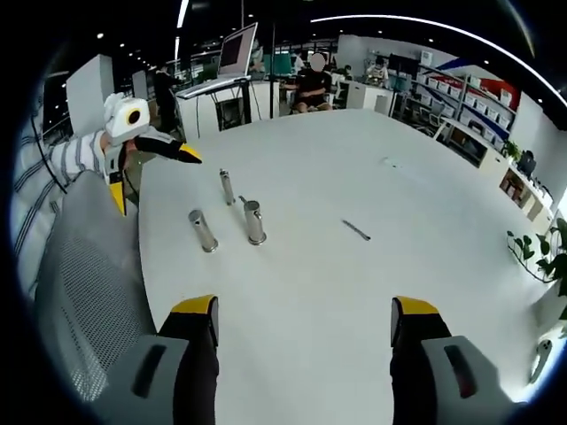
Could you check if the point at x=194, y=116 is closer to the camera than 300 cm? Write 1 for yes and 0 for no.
1

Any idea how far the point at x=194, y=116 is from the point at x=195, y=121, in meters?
~0.064 m

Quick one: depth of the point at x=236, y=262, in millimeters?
Maybe 235 mm.

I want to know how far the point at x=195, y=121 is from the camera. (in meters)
Depth: 1.630 m.

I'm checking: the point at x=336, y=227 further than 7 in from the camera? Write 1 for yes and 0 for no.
1

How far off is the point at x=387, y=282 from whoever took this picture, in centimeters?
The depth is 21.9 cm.

